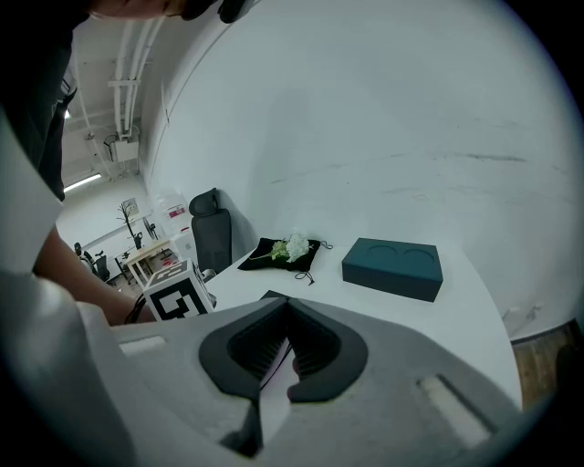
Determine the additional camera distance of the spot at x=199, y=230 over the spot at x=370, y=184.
about 56.3 centimetres
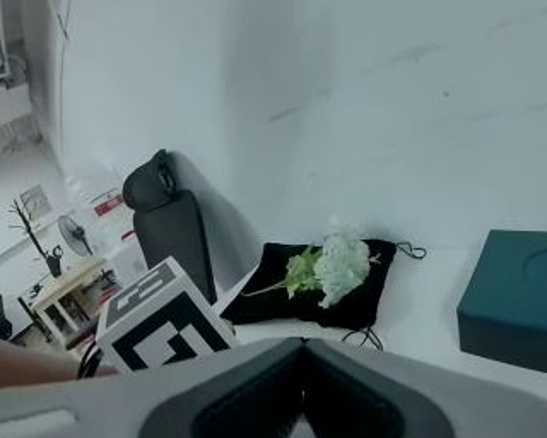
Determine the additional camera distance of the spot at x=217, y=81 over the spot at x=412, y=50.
about 26.6 centimetres
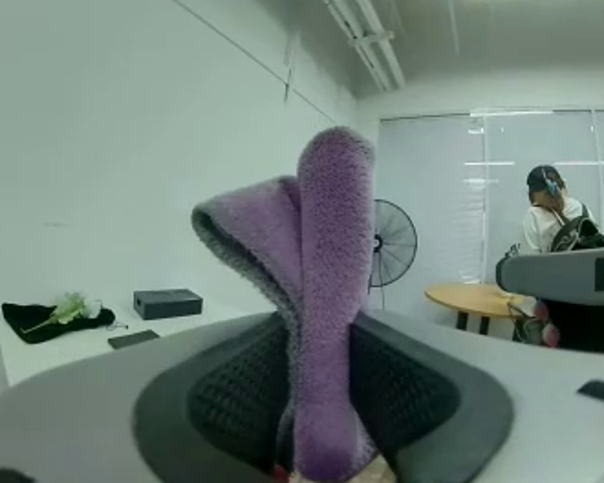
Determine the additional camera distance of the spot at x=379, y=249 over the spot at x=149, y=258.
about 141.0 centimetres
